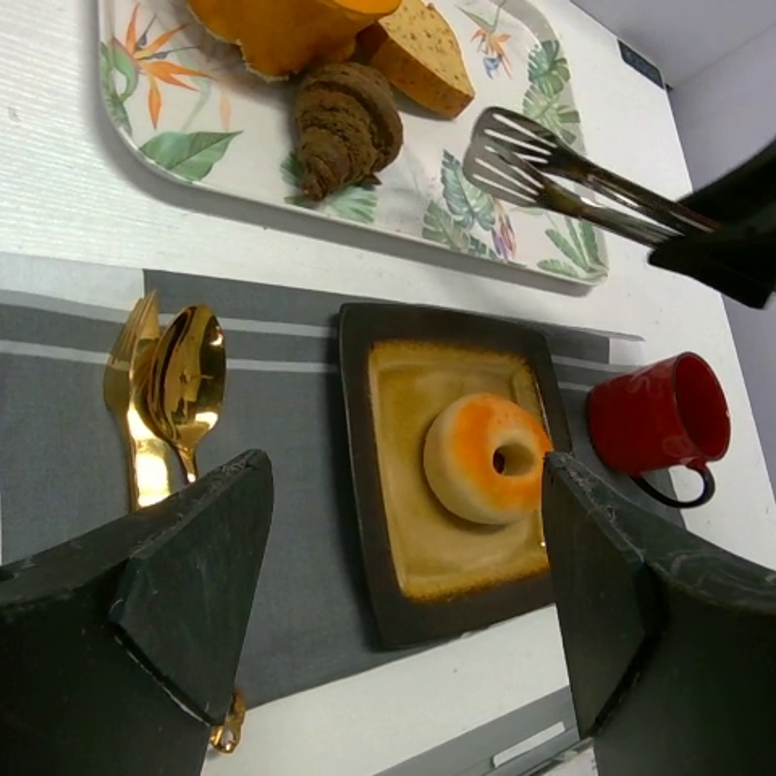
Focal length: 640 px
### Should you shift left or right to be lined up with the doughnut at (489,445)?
I'd say right.

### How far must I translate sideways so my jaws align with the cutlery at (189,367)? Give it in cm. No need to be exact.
Around 11 centimetres to the left.

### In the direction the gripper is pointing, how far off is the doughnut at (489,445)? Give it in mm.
About 141 millimetres, forward only.

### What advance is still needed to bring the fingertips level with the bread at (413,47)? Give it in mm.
382 millimetres.

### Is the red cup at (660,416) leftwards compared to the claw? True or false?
False.

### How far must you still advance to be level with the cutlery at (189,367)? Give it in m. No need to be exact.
0.11 metres in the pointing direction.

